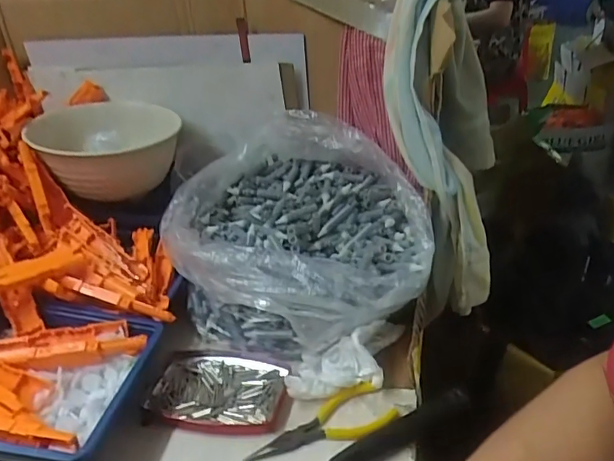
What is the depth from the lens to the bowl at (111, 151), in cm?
63.3
